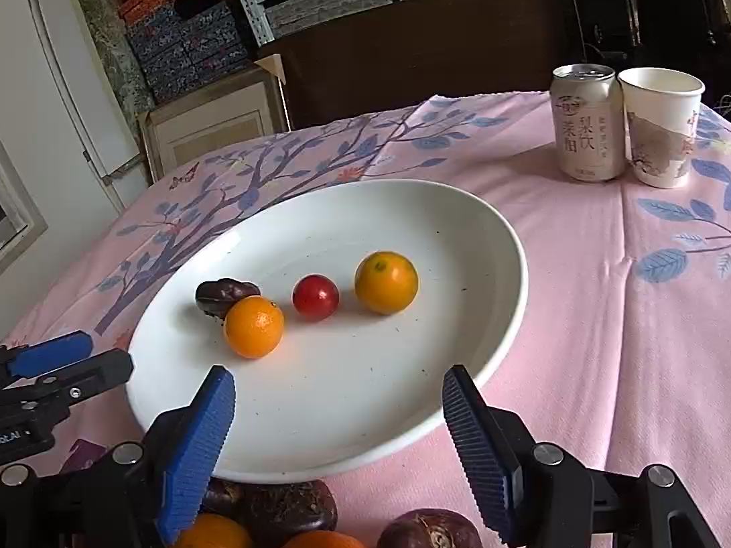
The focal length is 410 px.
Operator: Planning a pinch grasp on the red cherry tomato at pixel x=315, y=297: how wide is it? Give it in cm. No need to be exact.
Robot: 3 cm
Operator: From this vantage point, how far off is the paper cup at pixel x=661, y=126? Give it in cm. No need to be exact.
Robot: 22 cm
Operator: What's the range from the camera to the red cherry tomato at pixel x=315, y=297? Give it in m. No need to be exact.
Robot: 0.25 m
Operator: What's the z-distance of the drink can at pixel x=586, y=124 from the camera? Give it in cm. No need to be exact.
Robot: 27 cm
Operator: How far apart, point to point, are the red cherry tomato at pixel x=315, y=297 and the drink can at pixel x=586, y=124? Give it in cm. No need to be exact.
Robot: 24 cm
